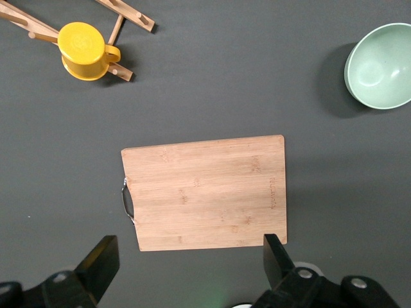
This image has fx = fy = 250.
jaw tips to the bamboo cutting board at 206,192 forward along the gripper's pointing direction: 35.8cm
